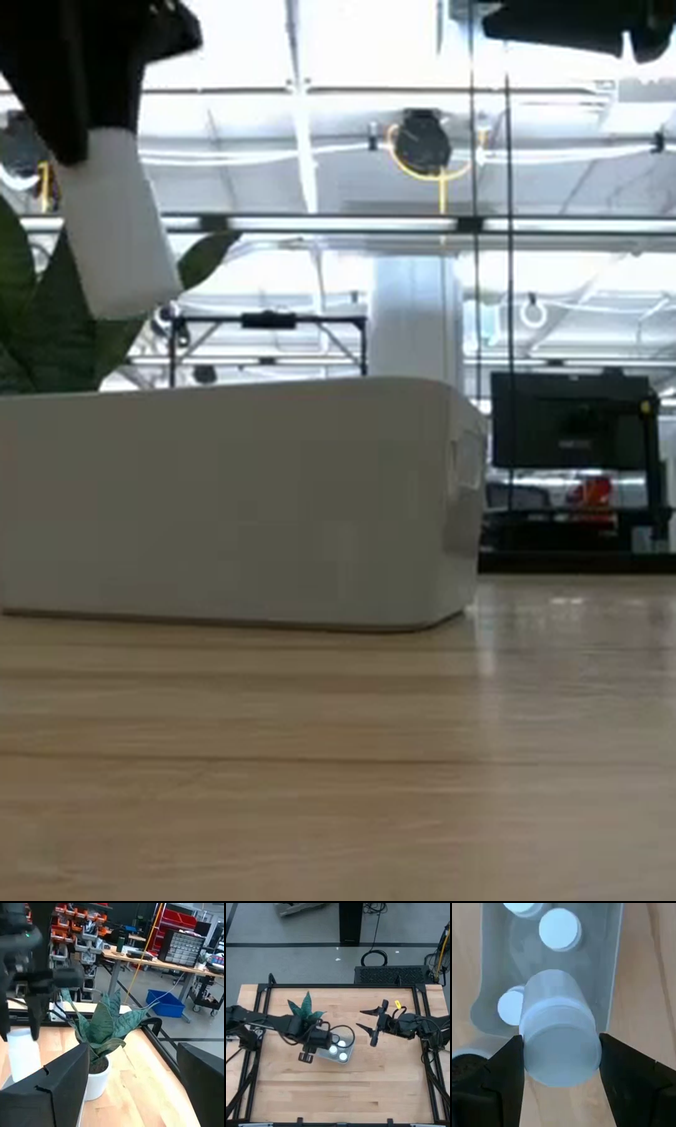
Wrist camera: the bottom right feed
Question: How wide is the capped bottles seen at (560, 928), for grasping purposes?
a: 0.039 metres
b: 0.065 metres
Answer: a

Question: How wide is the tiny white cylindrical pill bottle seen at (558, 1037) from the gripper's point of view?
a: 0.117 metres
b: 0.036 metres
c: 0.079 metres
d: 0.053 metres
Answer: b

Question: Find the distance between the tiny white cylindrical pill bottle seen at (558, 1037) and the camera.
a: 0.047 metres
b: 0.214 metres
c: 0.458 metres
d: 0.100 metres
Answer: d

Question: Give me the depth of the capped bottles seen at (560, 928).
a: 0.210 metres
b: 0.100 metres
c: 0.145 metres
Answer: a

